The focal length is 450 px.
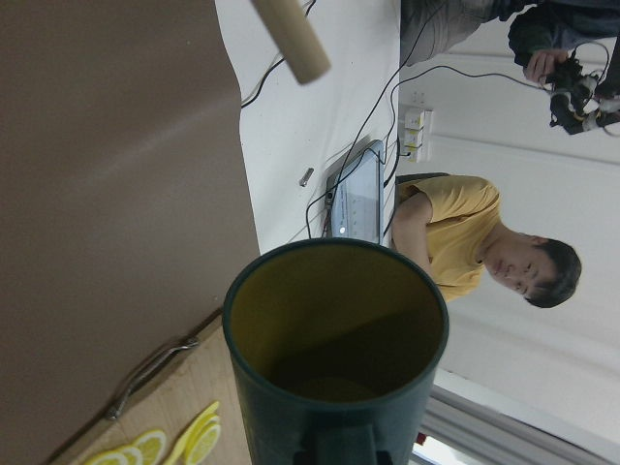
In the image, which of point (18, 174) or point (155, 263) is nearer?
point (18, 174)

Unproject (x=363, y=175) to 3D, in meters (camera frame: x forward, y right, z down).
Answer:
(1.000, 0.118, -0.132)

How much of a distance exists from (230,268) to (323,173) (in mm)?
406

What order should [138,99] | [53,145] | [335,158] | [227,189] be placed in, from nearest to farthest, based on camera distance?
[53,145], [138,99], [227,189], [335,158]

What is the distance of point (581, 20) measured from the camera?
3.197ft

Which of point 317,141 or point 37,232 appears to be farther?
point 317,141

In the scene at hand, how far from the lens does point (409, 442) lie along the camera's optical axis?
0.497ft

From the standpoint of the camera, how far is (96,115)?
345mm

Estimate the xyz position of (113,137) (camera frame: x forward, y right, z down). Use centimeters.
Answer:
(36.2, -15.8, -7.9)

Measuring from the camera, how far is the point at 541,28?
1.00 meters

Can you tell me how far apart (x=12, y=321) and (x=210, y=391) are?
279 mm

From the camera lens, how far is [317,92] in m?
0.80

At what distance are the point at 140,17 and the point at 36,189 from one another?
6.08 inches

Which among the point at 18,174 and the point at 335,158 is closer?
the point at 18,174

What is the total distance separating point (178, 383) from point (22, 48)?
14.06 inches

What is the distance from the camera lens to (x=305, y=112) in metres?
0.78

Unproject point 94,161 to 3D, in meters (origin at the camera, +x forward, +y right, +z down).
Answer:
(0.354, -0.170, -0.058)

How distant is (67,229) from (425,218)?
3.719 feet

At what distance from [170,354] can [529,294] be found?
113.8 cm

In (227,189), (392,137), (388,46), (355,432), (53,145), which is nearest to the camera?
(355,432)

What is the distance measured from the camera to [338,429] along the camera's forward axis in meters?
0.13

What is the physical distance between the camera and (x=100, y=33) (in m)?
0.33

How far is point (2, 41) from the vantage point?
27.7 cm
